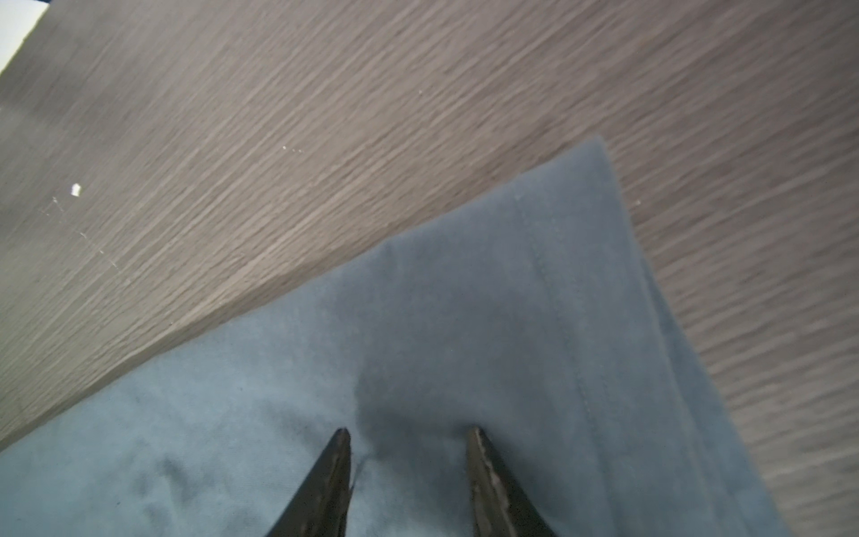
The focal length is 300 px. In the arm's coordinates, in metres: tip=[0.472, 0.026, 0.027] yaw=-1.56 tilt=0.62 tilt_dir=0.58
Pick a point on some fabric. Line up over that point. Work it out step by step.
Fabric: pixel (502, 323)
Where the gripper would land: (415, 433)
Offset right in the picture ≈ 0.028 m
Offset up in the picture ≈ 0.035 m
Picture right, in the arm's axes = (cos(yaw), sin(yaw)) = (cos(-1.56), sin(-1.56)) = (0.011, -1.000)
Picture up, in the arm's axes = (-sin(yaw), cos(yaw)) = (1.000, 0.011)
Move = offset right * picture right + offset up * picture up = 0.028 * (0.011, -1.000) + 0.035 * (1.000, 0.011) = (0.035, -0.028) m
Goal = tip + move = (0.472, 0.026) + (0.035, -0.028) = (0.507, -0.002) m
Length of the move = sqrt(0.035^2 + (-0.028)^2) = 0.045 m
Already lined up (within 0.02 m)? 0.045 >= 0.02, so no
